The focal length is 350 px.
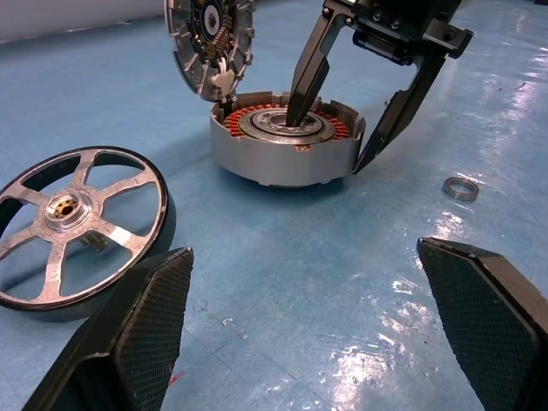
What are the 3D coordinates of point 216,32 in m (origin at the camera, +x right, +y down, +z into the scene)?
(-0.032, -0.096, 0.190)

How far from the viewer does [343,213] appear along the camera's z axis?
0.640 feet

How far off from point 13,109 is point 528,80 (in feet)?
1.72

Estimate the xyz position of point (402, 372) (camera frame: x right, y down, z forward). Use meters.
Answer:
(0.047, 0.061, 0.123)

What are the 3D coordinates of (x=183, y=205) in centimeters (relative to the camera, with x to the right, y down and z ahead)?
(-5.2, 0.1, 19.7)

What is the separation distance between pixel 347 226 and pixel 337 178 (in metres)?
0.05

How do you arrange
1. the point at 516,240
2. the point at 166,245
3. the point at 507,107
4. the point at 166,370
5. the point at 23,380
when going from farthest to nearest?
the point at 507,107
the point at 516,240
the point at 166,245
the point at 23,380
the point at 166,370

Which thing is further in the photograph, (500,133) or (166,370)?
(500,133)

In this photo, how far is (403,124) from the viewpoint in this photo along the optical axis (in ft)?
0.64

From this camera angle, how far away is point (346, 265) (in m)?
0.17

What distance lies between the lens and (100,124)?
272mm

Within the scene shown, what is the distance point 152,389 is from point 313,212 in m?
0.14

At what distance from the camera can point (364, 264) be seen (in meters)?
0.17

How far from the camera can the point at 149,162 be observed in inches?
6.51

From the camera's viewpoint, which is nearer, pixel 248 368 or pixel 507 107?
pixel 248 368

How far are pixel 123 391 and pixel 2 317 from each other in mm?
111

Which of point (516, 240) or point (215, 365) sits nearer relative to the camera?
point (215, 365)

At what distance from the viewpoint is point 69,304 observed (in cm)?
12.8

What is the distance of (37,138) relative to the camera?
255mm

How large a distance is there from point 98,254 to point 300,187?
0.12m

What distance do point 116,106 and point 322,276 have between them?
24.6 centimetres

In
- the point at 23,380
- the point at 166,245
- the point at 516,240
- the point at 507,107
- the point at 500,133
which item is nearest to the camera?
the point at 23,380

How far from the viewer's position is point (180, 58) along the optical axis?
171 mm
